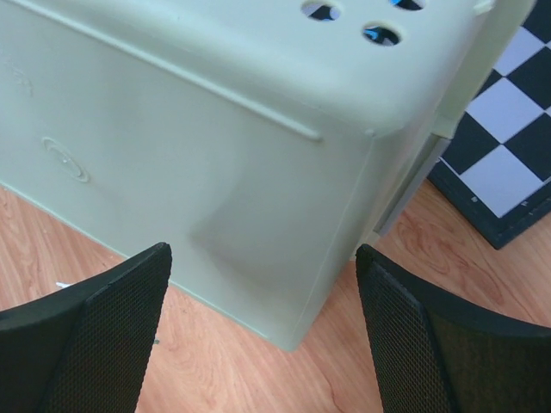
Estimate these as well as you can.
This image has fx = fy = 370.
Which of the surface at (515, 179) and the surface at (331, 217) is at the front, depth-wise? -> The surface at (331, 217)
So is the surface at (339, 242) further from the camera than 2 in, would you say? -> Yes
Give an estimate of the distance between the surface at (339, 242) and the surface at (498, 251). -> 7.5 in
The surface at (213, 194) from the surface at (331, 217), distance? -> 1.7 in
